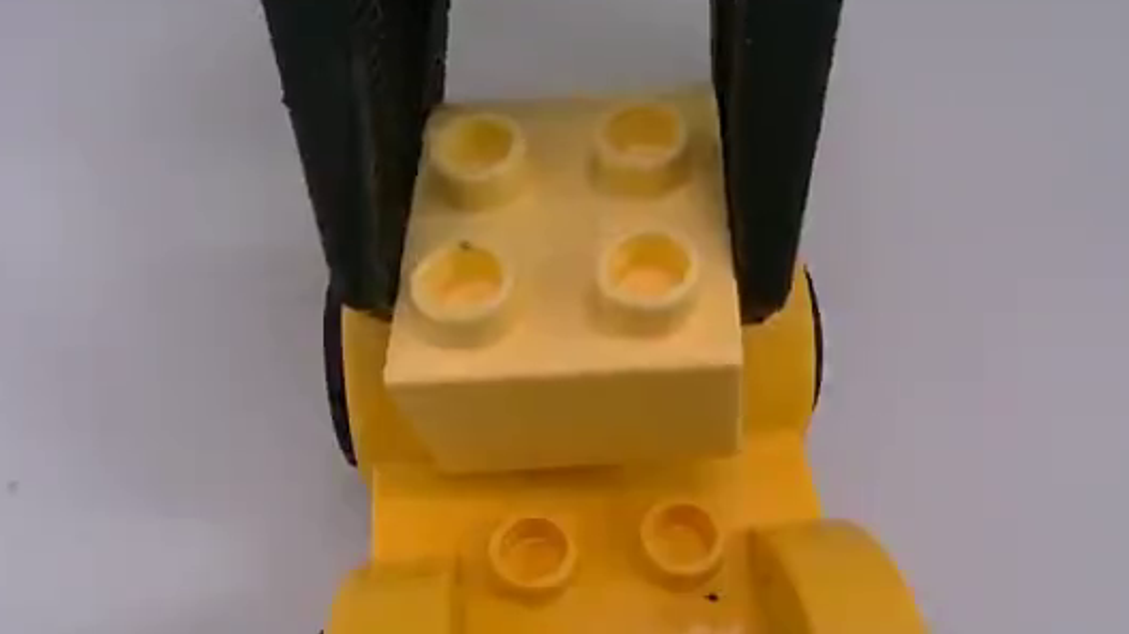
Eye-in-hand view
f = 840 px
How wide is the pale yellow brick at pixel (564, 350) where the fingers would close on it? 3.1 centimeters.
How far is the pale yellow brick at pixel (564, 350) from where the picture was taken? 7.7 centimeters.
